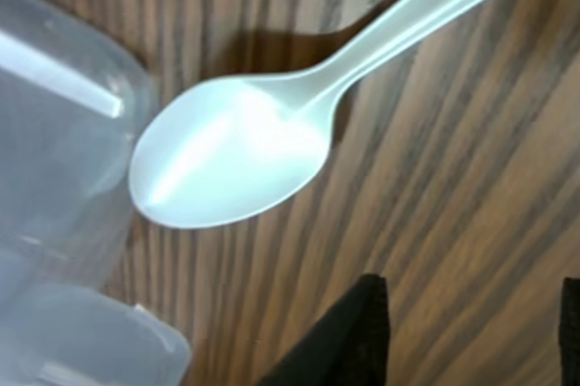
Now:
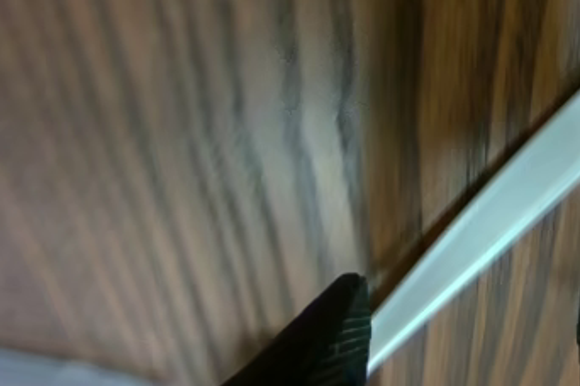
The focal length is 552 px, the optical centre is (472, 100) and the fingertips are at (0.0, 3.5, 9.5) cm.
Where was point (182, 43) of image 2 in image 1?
out of view
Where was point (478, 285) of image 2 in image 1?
[445, 31]
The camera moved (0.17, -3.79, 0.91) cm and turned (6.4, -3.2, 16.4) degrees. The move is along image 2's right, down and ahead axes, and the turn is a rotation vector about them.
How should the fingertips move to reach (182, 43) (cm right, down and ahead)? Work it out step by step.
In image 1: out of view, so can't triangulate
Estimated depth: about 7.6 cm
Right of the camera = (x - centre x) * depth / focal length = (182 - 472) * 7.6 / 552 = -4.0 cm
Down from the camera = (y - centre y) * depth / focal length = (43 - 100) * 7.6 / 552 = -0.8 cm
From the fingertips = (right, down, depth) - fingertips = (-4.0, -0.8, 7.6) - (0.0, 3.5, 9.5) = (-4.0, -4.3, -1.9) cm
Between the fingers? no
